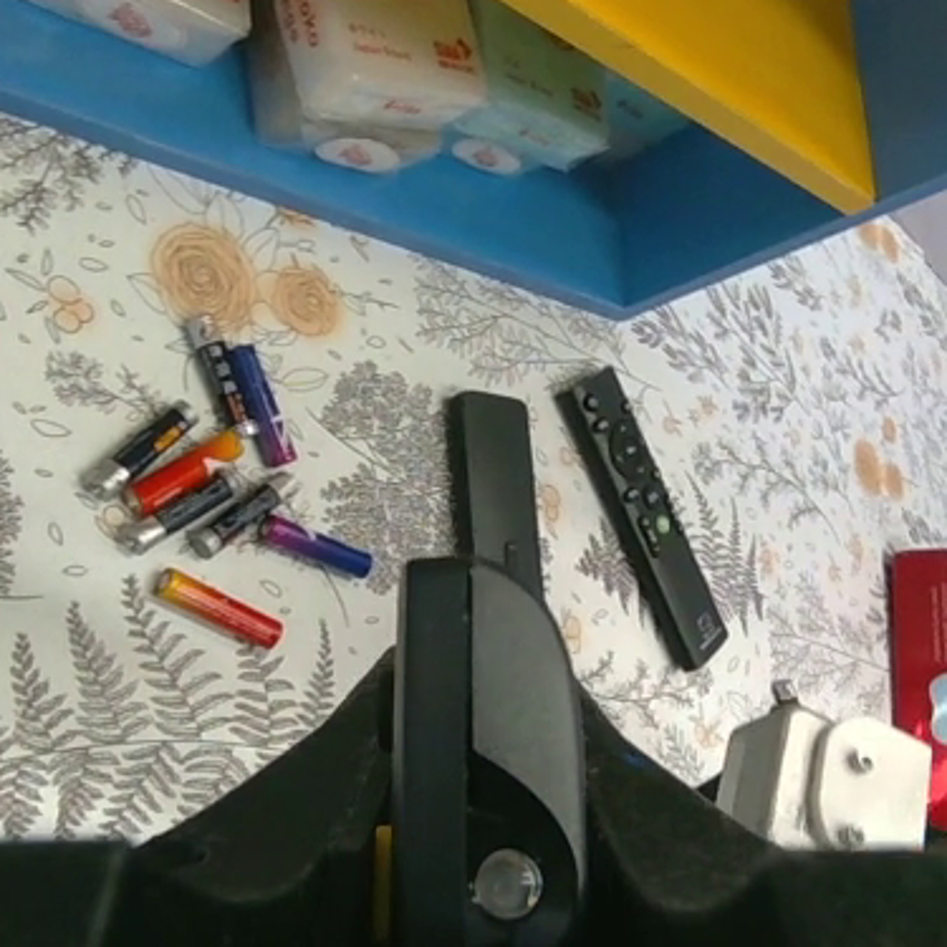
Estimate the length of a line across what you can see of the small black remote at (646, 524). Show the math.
Real size ≈ 15.0 cm
Opposite edges: (585, 380), (706, 663)
Size in the image = √((706 − 585)² + (663 − 380)²) = 308 px
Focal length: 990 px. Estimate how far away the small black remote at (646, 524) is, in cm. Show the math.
Depth = focal length × real size ÷ size in the image = 990 × 15.0 ÷ 308 = 48.2 cm
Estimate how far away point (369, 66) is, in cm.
31.9
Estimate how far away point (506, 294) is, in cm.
44.8
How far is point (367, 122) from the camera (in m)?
0.347
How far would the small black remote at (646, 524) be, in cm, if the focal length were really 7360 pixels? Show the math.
Depth = focal length × real size ÷ size in the image = 7360 × 15.0 ÷ 308 = 358.4 cm
